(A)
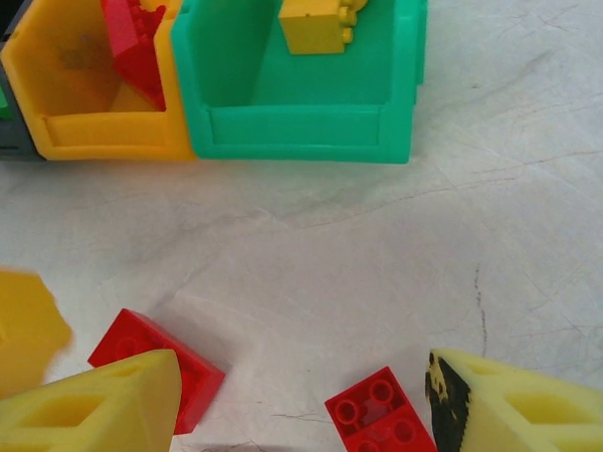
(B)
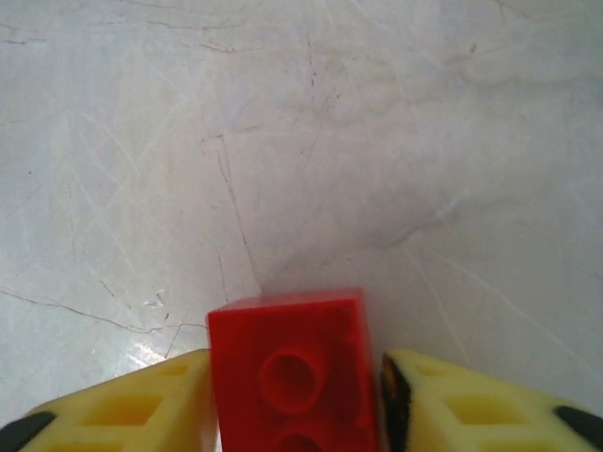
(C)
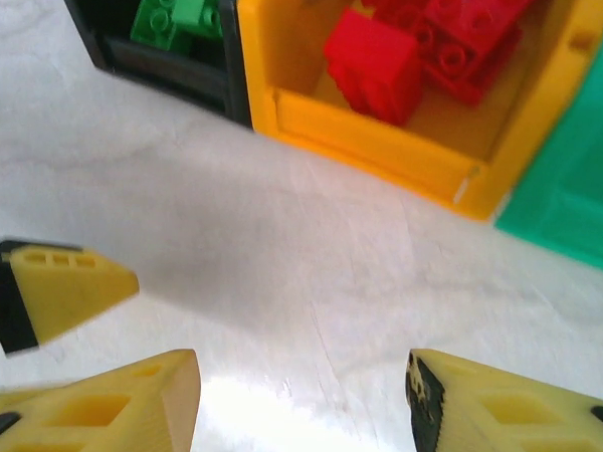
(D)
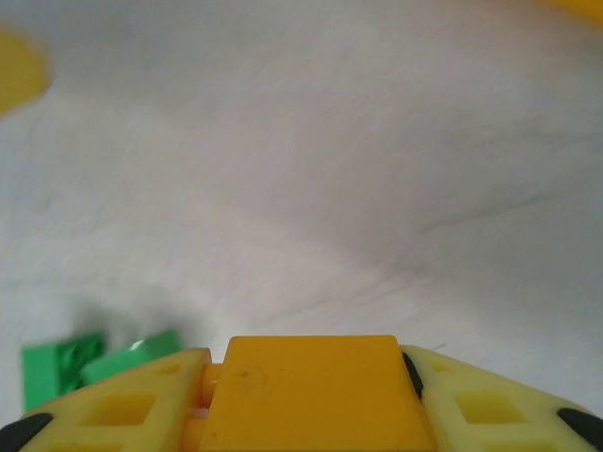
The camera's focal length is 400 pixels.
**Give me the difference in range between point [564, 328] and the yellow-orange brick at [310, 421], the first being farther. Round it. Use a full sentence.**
The depth of point [564, 328] minus the depth of the yellow-orange brick at [310, 421] comes out to 4 inches.

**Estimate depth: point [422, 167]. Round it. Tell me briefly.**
The z-distance from the camera to point [422, 167] is 7 inches.

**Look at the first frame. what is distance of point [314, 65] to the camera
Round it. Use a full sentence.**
The distance from the camera to point [314, 65] comes out to 11 inches.

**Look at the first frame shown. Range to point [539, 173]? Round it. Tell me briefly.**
The z-distance from the camera to point [539, 173] is 8 inches.

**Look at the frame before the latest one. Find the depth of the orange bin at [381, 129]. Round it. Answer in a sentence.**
The z-distance from the camera to the orange bin at [381, 129] is 7 inches.

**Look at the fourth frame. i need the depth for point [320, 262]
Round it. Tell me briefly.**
The depth of point [320, 262] is 8 inches.

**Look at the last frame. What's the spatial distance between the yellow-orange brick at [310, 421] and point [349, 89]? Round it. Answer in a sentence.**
In the real scene, the yellow-orange brick at [310, 421] and point [349, 89] are separated by 7 inches, point to point.

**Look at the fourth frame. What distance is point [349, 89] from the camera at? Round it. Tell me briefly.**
Measured from the camera, point [349, 89] is 8 inches away.

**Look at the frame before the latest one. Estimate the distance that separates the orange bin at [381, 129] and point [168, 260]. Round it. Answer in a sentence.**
distance from the orange bin at [381, 129] to point [168, 260] is roughly 6 inches

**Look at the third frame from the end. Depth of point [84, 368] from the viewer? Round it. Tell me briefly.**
Point [84, 368] lies at roughly 5 inches from the camera.

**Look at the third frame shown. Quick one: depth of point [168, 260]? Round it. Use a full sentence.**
The distance from the camera to point [168, 260] comes out to 10 inches.

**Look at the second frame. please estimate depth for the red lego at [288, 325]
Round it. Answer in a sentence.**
The estimated depth of the red lego at [288, 325] from the camera is 3 inches.

